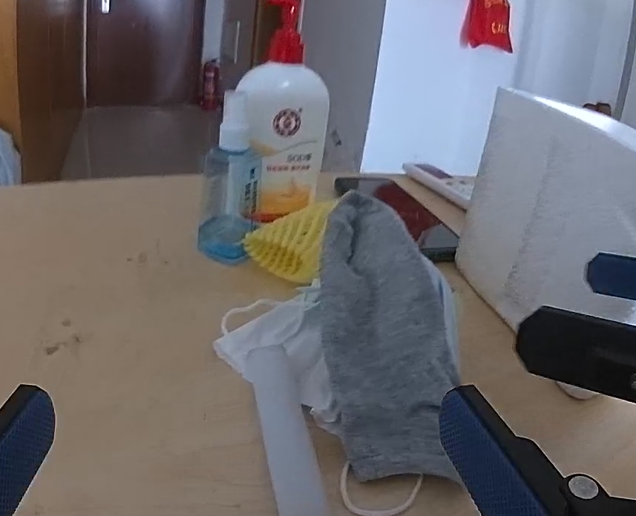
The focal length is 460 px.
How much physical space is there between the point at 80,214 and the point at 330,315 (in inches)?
10.66

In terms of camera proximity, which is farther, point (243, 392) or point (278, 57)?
point (278, 57)

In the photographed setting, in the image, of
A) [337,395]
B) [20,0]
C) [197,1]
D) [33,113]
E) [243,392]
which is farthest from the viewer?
[197,1]

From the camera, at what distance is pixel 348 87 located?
5.692 feet

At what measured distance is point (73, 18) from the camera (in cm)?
237.7

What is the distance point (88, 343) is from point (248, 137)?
17.6 cm

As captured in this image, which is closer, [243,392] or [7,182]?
[243,392]

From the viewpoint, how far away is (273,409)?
22.1 cm

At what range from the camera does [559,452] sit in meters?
0.23

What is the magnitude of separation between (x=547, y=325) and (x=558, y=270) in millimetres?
195

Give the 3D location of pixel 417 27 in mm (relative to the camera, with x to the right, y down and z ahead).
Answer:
(392, -835, 1498)

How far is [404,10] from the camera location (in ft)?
4.74

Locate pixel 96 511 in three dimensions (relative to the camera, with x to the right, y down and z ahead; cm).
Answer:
(-9.0, 11.0, 15.6)

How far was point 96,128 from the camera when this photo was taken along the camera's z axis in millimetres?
2914

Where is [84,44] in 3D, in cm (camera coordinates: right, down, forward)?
(-186.7, -179.1, 310.8)

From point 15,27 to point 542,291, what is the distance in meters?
1.52

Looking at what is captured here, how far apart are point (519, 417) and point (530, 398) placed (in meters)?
0.02

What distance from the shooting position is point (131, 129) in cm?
297.2

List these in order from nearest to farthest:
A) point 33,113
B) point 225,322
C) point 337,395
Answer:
point 337,395, point 225,322, point 33,113

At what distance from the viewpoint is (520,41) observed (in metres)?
1.69

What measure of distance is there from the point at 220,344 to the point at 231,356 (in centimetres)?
1.1

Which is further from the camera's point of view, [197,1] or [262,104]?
[197,1]

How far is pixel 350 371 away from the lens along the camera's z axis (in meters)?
0.22
